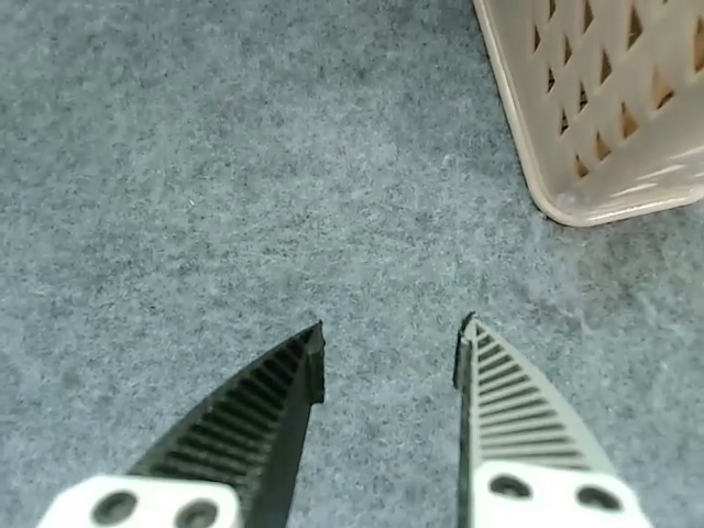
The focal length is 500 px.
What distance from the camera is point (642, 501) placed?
16.8 centimetres

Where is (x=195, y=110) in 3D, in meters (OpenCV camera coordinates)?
(-0.065, -0.063, 0.206)

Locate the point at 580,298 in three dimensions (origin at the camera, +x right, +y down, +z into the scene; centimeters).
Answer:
(8.4, 1.3, 18.2)

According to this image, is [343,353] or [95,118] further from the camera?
[95,118]

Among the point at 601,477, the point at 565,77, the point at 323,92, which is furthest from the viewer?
the point at 323,92

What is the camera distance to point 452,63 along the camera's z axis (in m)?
0.204

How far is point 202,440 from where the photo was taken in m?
0.090

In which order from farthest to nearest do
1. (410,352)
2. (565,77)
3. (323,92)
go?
(323,92), (410,352), (565,77)

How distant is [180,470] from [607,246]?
0.544 ft

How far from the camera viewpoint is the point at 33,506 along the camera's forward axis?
17.9cm

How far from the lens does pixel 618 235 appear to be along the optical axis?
186mm

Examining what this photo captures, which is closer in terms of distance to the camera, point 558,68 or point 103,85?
point 558,68

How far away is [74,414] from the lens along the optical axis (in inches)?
7.27

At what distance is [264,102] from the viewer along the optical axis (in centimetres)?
20.5

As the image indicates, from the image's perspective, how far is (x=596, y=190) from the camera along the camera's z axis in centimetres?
16.2

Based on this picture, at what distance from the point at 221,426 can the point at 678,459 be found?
16.0 centimetres

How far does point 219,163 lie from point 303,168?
3.4cm

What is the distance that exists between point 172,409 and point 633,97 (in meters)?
0.175

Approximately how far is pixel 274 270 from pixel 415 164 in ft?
0.226

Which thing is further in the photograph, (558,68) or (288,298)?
(288,298)

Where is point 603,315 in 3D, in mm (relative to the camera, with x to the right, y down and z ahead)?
(91, 19, 181)

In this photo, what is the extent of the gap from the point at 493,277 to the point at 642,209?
2.36 inches

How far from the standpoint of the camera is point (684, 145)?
0.122m
